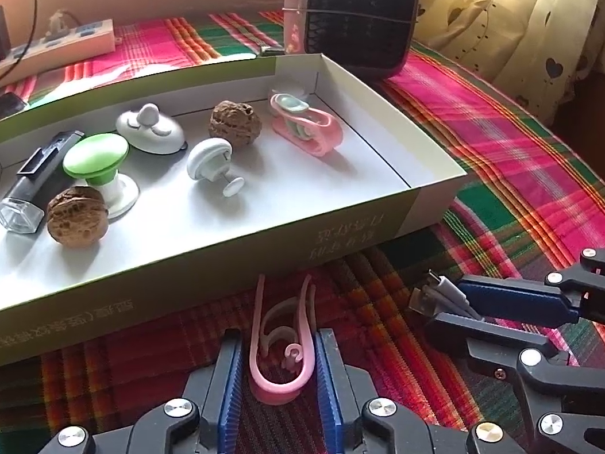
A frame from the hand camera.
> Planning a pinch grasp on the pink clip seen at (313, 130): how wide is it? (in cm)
2.6 cm
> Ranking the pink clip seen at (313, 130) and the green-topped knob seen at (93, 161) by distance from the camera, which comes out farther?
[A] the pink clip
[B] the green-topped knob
A
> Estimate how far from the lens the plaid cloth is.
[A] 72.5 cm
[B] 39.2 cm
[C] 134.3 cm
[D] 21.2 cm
D
